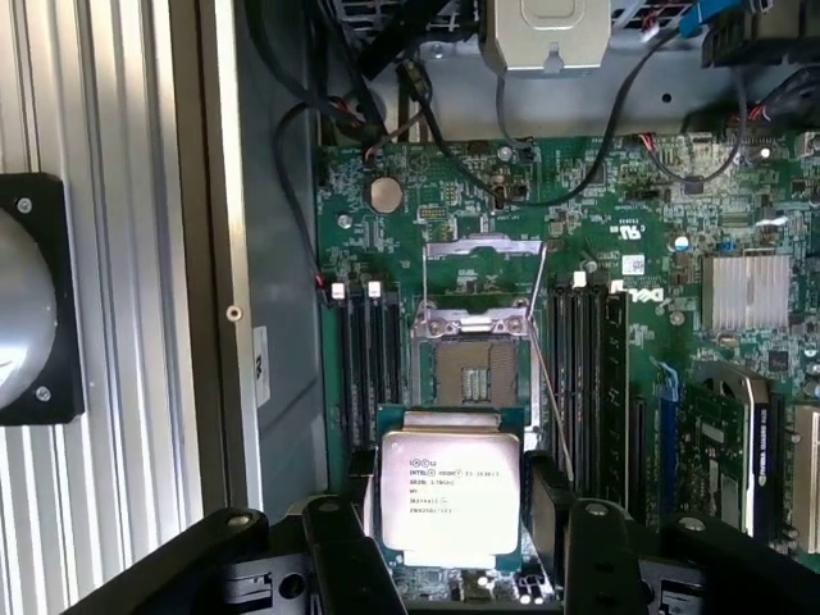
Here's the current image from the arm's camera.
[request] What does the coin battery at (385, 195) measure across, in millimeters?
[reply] 22 millimeters wide.
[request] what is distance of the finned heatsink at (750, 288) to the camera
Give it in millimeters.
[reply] Depth: 285 millimeters.
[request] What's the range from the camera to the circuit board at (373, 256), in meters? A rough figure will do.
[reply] That's 0.30 meters.
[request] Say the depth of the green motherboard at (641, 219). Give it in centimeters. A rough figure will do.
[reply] It's 29 centimeters away.
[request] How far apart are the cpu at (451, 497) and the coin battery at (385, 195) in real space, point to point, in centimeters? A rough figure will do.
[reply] 19 centimeters or so.
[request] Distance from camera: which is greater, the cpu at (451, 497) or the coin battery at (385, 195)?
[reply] Probably the coin battery.
